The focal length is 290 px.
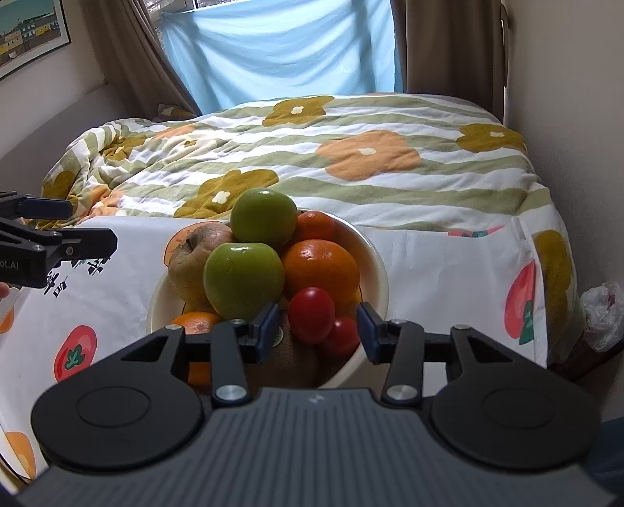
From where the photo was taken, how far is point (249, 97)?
59.91 inches

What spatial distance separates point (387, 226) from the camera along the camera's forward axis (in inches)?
22.25

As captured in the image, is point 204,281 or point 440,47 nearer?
point 204,281

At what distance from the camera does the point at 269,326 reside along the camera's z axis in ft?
0.364

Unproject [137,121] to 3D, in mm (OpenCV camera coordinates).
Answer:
(-1033, -681, 1361)

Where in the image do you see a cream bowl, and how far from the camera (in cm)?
[374,265], 22.2 cm

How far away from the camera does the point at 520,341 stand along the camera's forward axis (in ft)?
0.509

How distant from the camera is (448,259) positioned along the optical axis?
0.834 ft

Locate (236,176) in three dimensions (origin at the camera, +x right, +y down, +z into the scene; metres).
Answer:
(-0.227, -0.179, 0.806)

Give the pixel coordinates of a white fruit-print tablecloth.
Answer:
(448, 272)

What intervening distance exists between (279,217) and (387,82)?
56.75 inches

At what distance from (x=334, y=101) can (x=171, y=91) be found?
3.600 feet

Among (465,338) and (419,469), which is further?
(465,338)

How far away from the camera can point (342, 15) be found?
3.710 ft

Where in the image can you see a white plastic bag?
(602, 312)

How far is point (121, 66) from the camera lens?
128.9 centimetres

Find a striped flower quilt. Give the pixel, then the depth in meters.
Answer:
(351, 155), 0.778 meters

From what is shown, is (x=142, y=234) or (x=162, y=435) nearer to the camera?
(x=162, y=435)

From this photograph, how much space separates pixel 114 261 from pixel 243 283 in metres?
0.291

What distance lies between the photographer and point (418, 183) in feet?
2.141

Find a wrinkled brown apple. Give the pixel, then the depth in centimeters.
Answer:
(190, 253), 21.9 centimeters

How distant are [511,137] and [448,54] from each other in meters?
0.595
